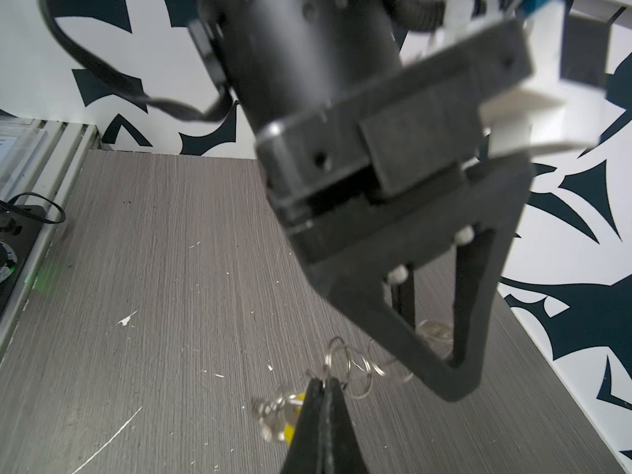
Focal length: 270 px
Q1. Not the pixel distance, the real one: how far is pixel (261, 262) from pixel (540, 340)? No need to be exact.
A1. 515 millimeters

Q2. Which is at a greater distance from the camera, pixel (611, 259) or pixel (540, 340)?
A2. pixel (540, 340)

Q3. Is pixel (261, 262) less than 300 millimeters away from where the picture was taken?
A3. no

